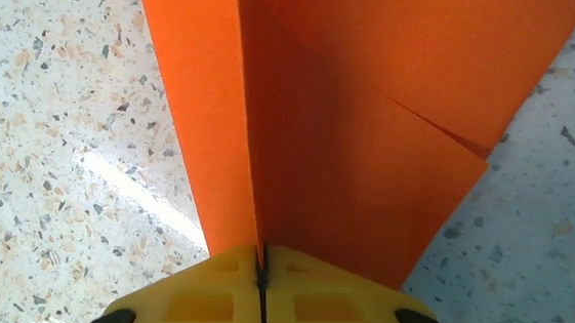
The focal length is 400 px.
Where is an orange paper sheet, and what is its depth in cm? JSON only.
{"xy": [355, 24], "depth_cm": 8.9}
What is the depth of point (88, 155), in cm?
10.6
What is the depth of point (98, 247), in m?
0.11
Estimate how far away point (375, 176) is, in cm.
8.9
